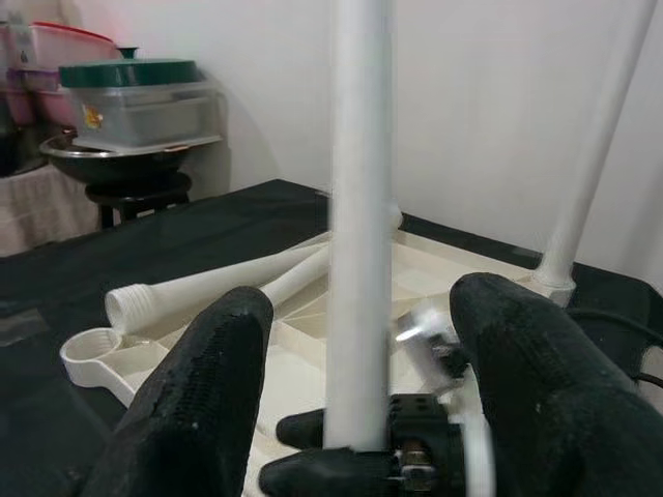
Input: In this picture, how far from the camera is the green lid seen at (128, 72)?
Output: ~86.3 cm
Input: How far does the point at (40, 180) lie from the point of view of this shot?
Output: ~100.2 cm
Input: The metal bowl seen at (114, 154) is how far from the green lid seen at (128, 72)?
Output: ~17.5 cm
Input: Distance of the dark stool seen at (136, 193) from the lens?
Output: ~99.0 cm
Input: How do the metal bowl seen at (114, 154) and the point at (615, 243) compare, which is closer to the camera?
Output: the point at (615, 243)
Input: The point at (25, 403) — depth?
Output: ~40.6 cm
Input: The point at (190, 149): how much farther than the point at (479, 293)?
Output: ~93.9 cm
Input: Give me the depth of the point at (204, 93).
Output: ~101.7 cm
